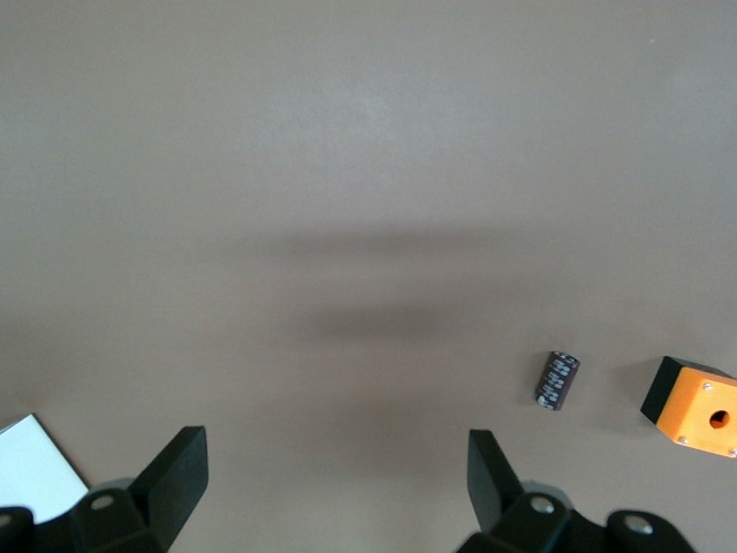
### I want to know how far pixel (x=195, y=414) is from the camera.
540 mm.

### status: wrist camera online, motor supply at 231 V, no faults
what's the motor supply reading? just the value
231 V

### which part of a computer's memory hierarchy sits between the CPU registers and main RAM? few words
The cache

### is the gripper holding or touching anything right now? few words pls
Nothing, jaws look empty

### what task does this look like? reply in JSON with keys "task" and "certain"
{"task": "possibly picking up small parts from a flat surface", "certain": false}

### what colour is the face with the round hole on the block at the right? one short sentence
The face with the hole is orange.

